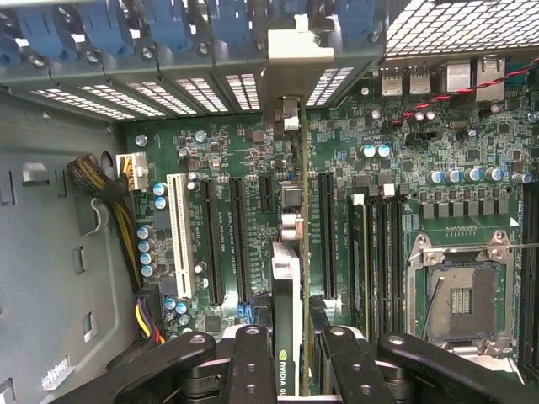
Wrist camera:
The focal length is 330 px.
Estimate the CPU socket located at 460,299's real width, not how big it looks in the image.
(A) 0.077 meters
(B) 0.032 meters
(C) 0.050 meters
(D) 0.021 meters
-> (A) 0.077 meters
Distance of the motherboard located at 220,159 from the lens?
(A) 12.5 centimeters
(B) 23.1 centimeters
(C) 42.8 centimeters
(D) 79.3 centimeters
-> (B) 23.1 centimeters
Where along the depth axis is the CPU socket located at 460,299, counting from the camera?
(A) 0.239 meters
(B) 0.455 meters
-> (A) 0.239 meters
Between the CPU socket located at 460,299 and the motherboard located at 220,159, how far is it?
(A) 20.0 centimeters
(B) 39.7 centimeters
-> (A) 20.0 centimeters
